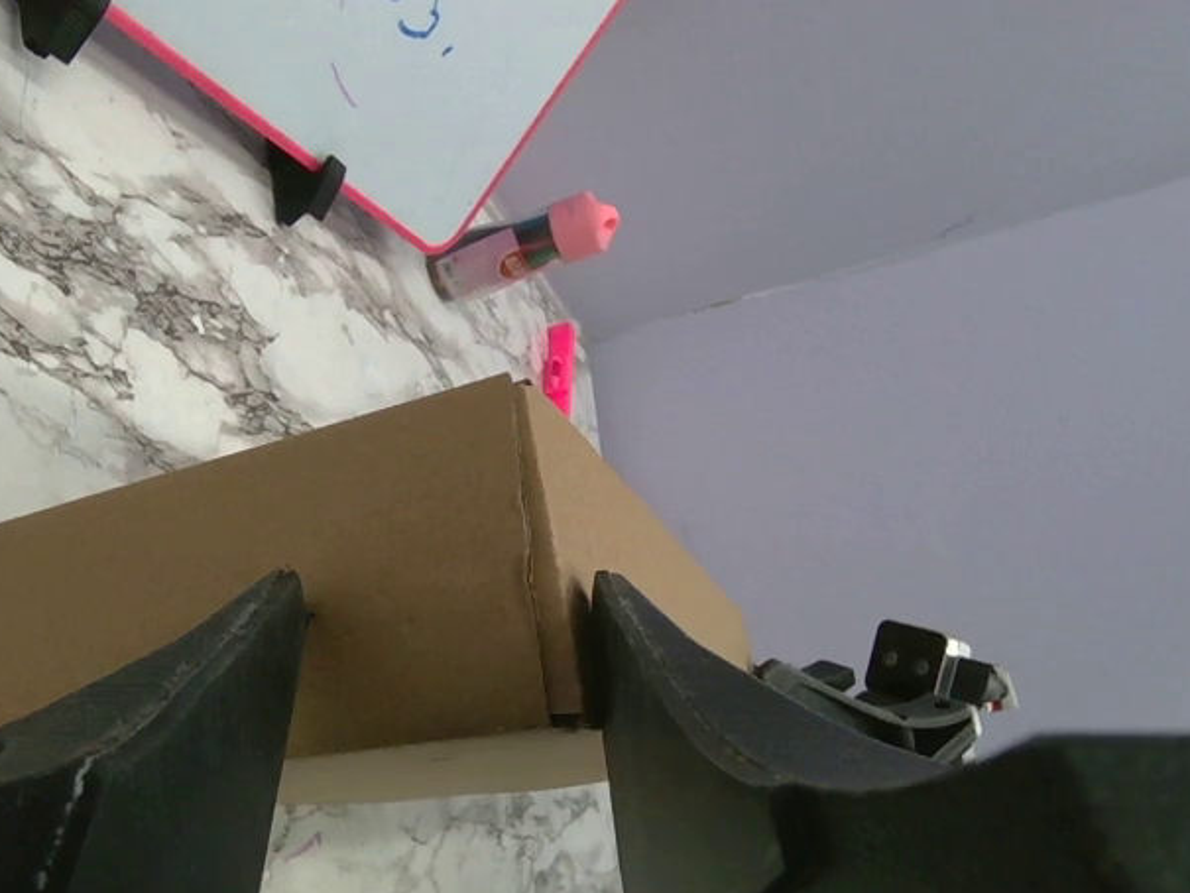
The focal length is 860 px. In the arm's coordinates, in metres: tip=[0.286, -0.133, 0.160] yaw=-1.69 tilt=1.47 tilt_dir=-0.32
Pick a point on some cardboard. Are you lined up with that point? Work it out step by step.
Cardboard: pixel (447, 512)
Spot straight below the gripper: (440, 589)
Gap right in the image: about -0.010 m
Gap up in the image: about 0.010 m
Image right, in the arm's axes = (cos(yaw), sin(yaw)) = (cos(-1.69), sin(-1.69)) = (-0.119, -0.993)
Image up, in the arm's axes = (-sin(yaw), cos(yaw)) = (0.993, -0.119)
Move = gap right * image right + gap up * image up = -0.010 * (-0.119, -0.993) + 0.010 * (0.993, -0.119) = (0.011, 0.009) m
Goal = tip + move = (0.286, -0.133) + (0.011, 0.009) = (0.297, -0.124) m
Distance to move = sqrt(0.011^2 + 0.009^2) = 0.014 m
Lined up (within 0.02 m)? 0.014 < 0.02, so yes
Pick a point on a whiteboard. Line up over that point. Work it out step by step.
Whiteboard: pixel (408, 87)
Spot straight below the gripper: (440, 589)
Gap right in the image: about 0.125 m (measured in the arm's xy plane; from this camera angle, the point appears left of the landing spot)
Gap up in the image: about 0.326 m
Image right, in the arm's axes = (cos(yaw), sin(yaw)) = (cos(-1.69), sin(-1.69)) = (-0.119, -0.993)
Image up, in the arm's axes = (-sin(yaw), cos(yaw)) = (0.993, -0.119)
Move = gap right * image right + gap up * image up = 0.125 * (-0.119, -0.993) + 0.326 * (0.993, -0.119) = (0.309, -0.163) m
Goal = tip + move = (0.286, -0.133) + (0.309, -0.163) = (0.595, -0.296) m
Distance to move = sqrt(0.309^2 + (-0.163)^2) = 0.349 m
Already lined up (within 0.02 m)? 0.349 >= 0.02, so no
